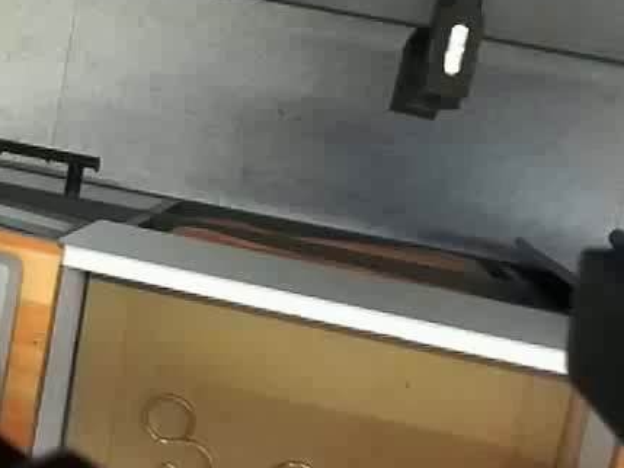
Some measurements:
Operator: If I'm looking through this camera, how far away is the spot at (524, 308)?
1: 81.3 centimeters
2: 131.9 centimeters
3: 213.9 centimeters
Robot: 1: 81.3 centimeters
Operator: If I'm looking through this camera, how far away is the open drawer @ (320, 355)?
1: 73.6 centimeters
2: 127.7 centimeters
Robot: 1: 73.6 centimeters
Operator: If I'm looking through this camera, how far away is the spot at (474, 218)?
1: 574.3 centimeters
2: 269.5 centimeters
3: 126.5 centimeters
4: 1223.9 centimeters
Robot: 3: 126.5 centimeters
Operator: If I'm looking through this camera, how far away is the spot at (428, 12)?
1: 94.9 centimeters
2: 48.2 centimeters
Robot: 2: 48.2 centimeters
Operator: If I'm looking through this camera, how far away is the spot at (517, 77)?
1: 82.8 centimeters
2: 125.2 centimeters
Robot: 2: 125.2 centimeters
